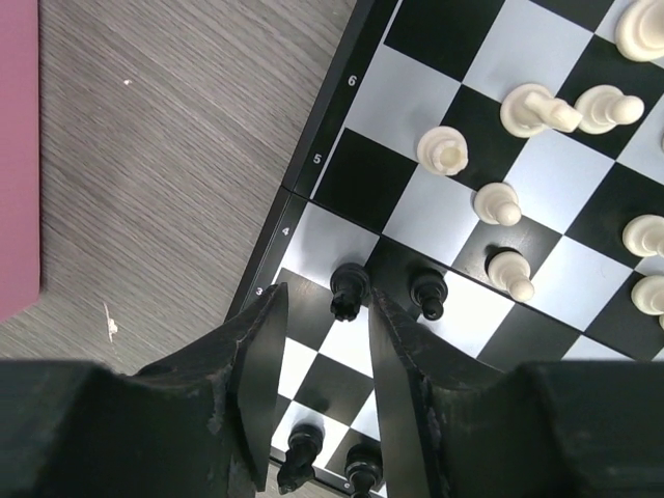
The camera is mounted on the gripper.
With respect to the fingers, the white pawn seen at <496, 201> is located on the right.
Ignoring sideways offset, the board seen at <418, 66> is ahead of the fingertips along the approach axis by 60 mm.
To be level with the white pawn seen at <496, 201>, the gripper must still advance 24 mm.
Taken left-right from the claw, the pink box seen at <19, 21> is located 123 mm left.
